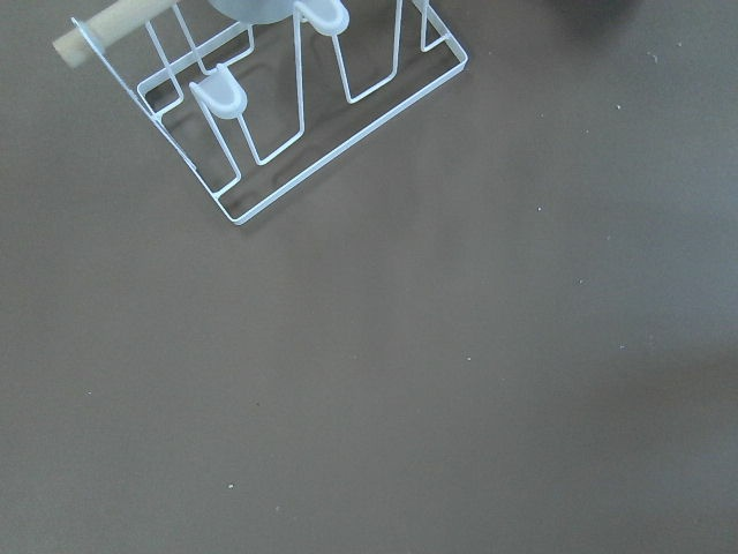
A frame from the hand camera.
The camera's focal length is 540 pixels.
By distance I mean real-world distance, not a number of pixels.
The estimated distance from pixel (1,240) to pixel (211,377) is 189 mm.
Pixel (688,150) lies at roughly 440 mm from the camera.
The direct distance between pixel (78,146) and pixel (688,150) works out to 487 mm.
